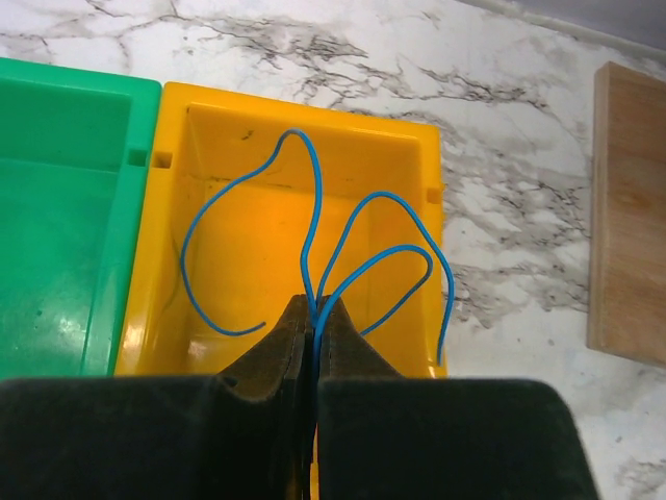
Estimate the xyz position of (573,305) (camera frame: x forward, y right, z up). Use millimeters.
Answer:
(269, 158, -35)

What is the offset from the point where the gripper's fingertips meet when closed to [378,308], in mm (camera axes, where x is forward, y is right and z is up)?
(70, 29, -11)

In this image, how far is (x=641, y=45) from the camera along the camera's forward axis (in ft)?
1.131

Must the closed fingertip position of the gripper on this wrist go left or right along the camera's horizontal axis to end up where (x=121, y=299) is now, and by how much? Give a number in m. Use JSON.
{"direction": "left", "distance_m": 0.068}

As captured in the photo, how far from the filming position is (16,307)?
20.0 centimetres

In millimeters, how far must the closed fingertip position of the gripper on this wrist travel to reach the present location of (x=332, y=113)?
84

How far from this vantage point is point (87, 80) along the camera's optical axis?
156mm

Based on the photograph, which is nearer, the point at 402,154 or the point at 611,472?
the point at 402,154

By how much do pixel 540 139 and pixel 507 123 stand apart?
0.092ft

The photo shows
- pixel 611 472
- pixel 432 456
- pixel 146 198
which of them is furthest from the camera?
pixel 611 472

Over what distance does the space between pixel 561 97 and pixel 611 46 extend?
3.20 inches

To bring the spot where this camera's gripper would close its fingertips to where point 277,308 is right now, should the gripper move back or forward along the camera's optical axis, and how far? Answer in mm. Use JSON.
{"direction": "forward", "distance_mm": 76}

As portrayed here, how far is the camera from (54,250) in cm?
20.9

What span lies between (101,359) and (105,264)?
0.107ft

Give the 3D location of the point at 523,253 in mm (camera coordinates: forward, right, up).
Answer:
(270, 125, -1)

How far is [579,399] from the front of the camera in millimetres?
253

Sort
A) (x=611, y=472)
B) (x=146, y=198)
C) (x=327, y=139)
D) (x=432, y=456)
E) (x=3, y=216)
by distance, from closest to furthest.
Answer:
(x=432, y=456)
(x=146, y=198)
(x=327, y=139)
(x=3, y=216)
(x=611, y=472)

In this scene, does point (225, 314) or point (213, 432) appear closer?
point (213, 432)

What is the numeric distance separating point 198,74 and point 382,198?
14.0cm

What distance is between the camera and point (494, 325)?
253 mm

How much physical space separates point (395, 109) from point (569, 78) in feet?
0.506

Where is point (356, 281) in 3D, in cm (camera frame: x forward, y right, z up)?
(23.8, 1.2, -1.7)

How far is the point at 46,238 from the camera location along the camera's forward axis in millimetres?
210

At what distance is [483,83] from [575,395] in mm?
222

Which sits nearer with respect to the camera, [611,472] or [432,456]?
[432,456]

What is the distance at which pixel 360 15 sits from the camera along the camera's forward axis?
0.290 meters

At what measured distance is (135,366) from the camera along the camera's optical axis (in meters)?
0.136
